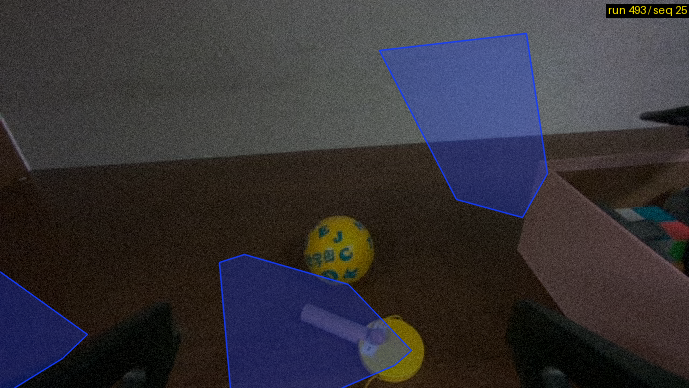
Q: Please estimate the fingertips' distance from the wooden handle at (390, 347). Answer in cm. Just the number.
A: 19.1
